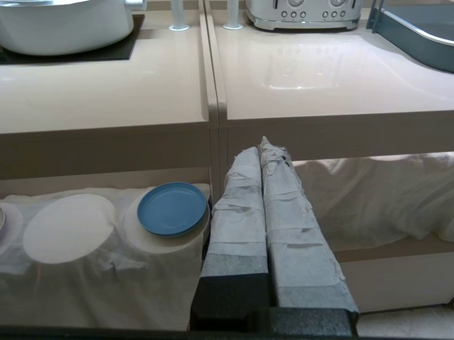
the blue plate measured width ... 18.8 cm
the blue plate z distance from camera ... 87.0 cm
the lumpy white cloth at pixel x=386, y=199 depth ... 82.7 cm
